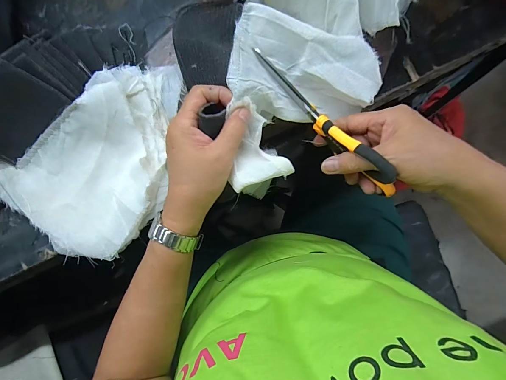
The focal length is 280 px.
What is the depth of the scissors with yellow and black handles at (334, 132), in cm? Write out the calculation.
Edges: (252, 48), (397, 177)
Physical size ≈ 20.0 cm
Apparent size = sqrt((397 - 252)^2 + (177 - 48)^2) = 194 px
Distance = focal length * physical size / apparent size = 280 * 20.0 / 194 = 28.9 cm
